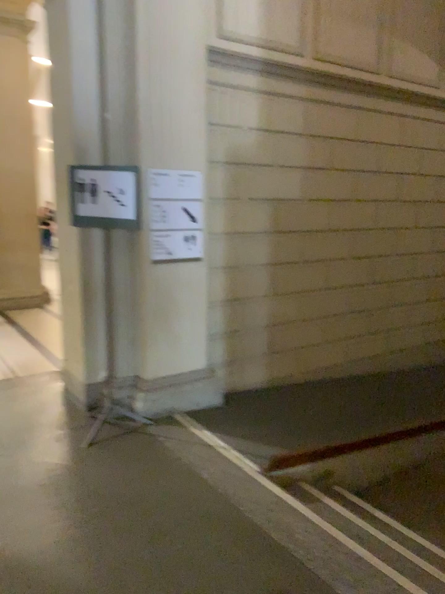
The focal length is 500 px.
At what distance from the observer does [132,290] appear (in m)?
3.63

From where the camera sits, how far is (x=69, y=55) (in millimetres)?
3465

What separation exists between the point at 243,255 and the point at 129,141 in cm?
135

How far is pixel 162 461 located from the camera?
3.05 m

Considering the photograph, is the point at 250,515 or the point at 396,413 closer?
the point at 250,515

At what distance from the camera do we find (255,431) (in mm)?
3533

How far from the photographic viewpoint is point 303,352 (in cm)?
482

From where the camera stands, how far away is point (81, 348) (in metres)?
3.92

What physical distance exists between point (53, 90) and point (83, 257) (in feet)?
4.15

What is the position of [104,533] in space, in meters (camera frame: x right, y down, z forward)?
(-0.57, 1.14, 2.38)

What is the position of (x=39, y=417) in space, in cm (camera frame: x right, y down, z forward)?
(-136, 91, 367)

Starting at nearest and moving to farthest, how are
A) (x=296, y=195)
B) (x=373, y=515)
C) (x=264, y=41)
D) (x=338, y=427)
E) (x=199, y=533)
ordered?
(x=199, y=533), (x=373, y=515), (x=338, y=427), (x=264, y=41), (x=296, y=195)

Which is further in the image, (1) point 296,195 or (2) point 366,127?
(2) point 366,127

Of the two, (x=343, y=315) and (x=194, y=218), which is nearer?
(x=194, y=218)

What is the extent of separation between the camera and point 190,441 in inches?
131

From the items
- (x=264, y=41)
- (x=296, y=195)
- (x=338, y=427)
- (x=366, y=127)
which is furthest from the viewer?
(x=366, y=127)

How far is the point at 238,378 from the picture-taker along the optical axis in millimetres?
4406

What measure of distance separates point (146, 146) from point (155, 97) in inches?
13.5

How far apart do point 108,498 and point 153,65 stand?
2778mm

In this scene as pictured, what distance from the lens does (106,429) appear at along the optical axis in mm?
3436

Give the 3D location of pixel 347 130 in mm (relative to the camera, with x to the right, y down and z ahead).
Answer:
(1183, -1573, 4715)

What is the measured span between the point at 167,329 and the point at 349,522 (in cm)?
183

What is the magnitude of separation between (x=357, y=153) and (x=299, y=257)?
1.20 meters
